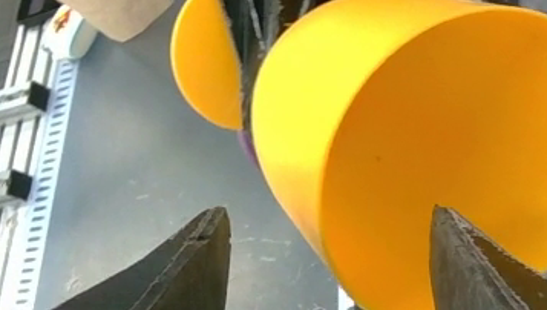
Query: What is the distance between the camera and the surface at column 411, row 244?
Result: 6.3 in
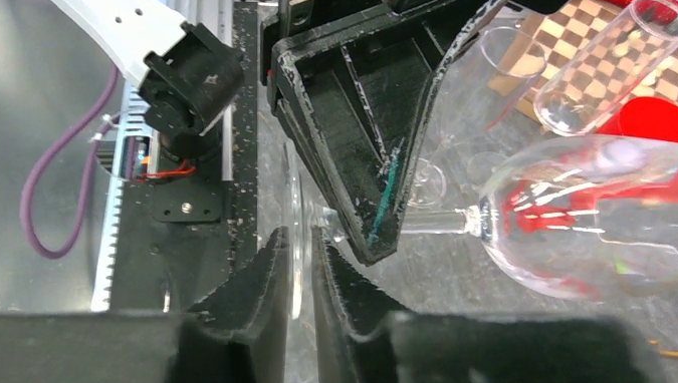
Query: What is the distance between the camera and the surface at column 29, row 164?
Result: 17.1 in
